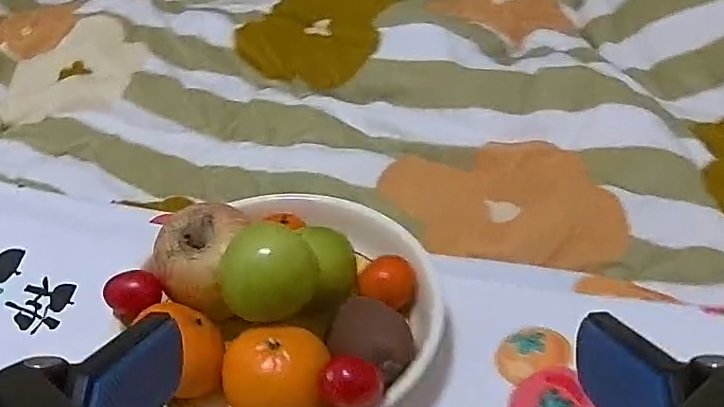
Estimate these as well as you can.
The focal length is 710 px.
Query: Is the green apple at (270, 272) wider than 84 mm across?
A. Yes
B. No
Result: B. No
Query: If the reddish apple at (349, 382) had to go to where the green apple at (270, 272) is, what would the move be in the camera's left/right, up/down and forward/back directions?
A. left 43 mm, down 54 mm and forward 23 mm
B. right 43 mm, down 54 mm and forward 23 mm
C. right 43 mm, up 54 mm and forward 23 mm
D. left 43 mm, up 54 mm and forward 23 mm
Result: D. left 43 mm, up 54 mm and forward 23 mm
